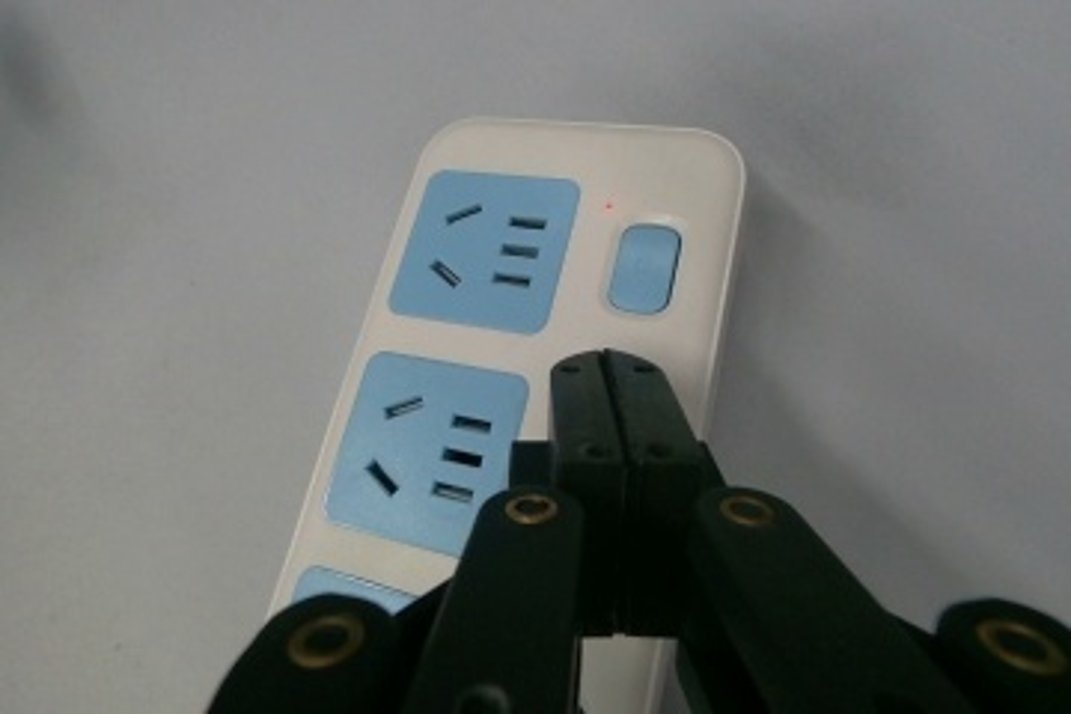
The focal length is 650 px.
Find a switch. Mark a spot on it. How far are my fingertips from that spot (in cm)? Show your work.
Where the fingertips would meet: pixel (585, 394), depth ≈ 11.2 cm
Switch: pixel (644, 269), depth ≈ 12.0 cm
Forward = object depth − fingertip depth = 12.0 − 11.2 = 0.8 cm
Right of the fingertips ≈ 1.2 cm
Down from the fingertips ≈ -2.3 cm
Distance = √(forward² + right² + down²) = √(0.8² + 1.2² + (-2.3)²) = 2.7 cm
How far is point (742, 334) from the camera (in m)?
0.142
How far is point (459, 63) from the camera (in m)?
0.189
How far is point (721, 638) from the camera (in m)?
0.062
